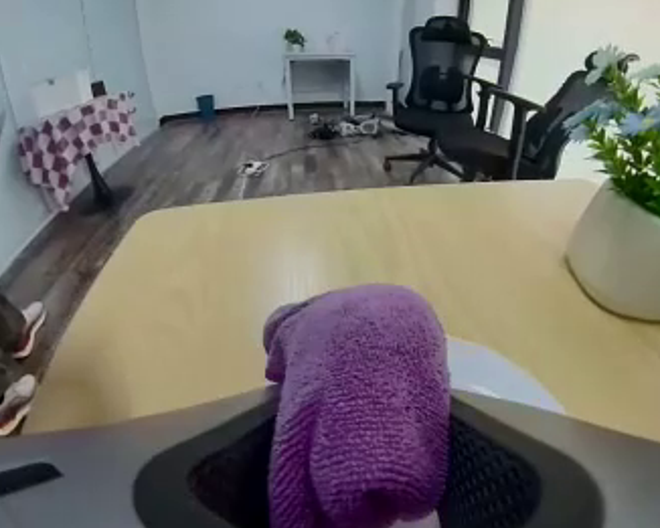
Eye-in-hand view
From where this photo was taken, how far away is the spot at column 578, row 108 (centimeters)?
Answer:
106.1 centimeters
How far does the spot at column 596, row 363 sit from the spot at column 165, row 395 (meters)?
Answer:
0.251 meters
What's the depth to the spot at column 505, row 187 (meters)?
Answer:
0.338 meters
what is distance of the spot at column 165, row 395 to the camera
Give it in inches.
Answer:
6.1 inches
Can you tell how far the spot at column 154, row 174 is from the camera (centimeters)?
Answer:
238.7 centimeters
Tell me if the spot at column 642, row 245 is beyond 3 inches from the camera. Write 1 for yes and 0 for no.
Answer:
1
